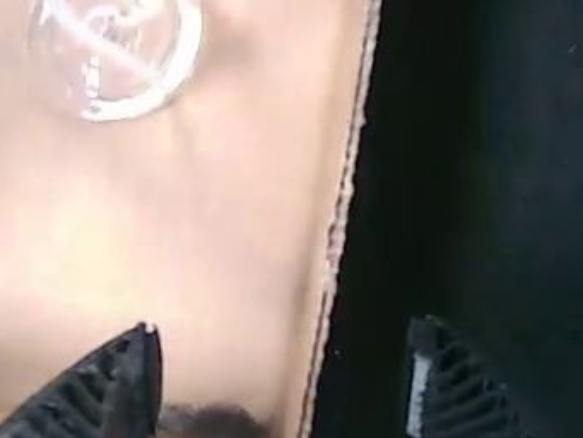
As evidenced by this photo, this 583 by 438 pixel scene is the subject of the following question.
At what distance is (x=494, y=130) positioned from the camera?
17.3 cm

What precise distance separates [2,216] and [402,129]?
0.095 meters

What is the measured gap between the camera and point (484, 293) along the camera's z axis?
16.8 centimetres

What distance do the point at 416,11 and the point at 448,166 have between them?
3.6 cm

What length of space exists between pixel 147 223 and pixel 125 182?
0.036ft

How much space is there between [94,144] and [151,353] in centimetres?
6.9

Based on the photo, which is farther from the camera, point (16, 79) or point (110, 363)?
point (16, 79)

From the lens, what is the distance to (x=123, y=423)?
0.376 ft

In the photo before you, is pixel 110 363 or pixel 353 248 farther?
pixel 353 248

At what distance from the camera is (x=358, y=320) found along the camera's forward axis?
0.560ft

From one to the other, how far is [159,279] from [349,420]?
0.053 m

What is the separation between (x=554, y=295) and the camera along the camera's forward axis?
16.7 centimetres

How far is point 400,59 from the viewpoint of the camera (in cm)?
17.6

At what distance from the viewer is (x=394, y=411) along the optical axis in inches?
6.64

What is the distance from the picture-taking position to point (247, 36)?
179 millimetres

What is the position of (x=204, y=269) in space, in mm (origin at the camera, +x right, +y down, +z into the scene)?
(-20, 11, 175)

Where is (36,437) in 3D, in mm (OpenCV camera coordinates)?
(-35, 30, 103)

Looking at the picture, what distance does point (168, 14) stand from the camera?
18.2cm

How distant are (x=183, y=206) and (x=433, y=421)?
0.282 ft

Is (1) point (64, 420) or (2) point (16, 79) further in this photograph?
(2) point (16, 79)

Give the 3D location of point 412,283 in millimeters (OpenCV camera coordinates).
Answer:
(26, 14, 170)
